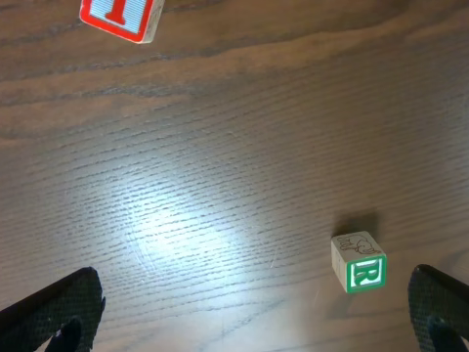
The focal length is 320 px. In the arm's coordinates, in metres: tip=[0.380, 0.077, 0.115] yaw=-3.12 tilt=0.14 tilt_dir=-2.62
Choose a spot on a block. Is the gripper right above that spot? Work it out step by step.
Block: pixel (360, 257)
Where the gripper would land: (226, 159)
Offset right in the image ~ 0.091 m
Offset up in the image ~ -0.068 m
Image right, in the arm's axes = (cos(yaw), sin(yaw)) = (cos(-3.12), sin(-3.12)) = (-1.000, -0.022)
Image up, in the arm's axes = (-sin(yaw), cos(yaw)) = (0.022, -1.000)
Move = offset right * image right + offset up * image up = 0.091 * (-1.000, -0.022) + (-0.068) * (0.022, -1.000) = (-0.092, 0.066) m
Goal = tip + move = (0.380, 0.077) + (-0.092, 0.066) = (0.288, 0.143) m
Distance to move = sqrt((-0.092)**2 + 0.066**2) = 0.113 m
Lined up (within 0.02 m)? 0.113 >= 0.02, so no
